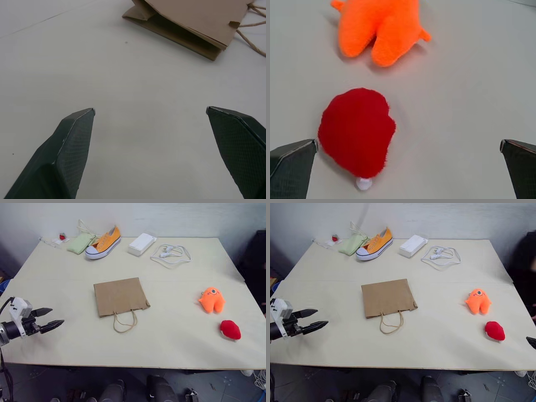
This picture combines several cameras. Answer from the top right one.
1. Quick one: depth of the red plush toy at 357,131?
210 mm.
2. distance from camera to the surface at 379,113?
224 mm.
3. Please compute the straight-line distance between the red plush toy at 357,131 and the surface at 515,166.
140 mm.
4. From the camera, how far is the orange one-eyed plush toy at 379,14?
280 mm.
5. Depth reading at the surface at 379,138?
214 mm.
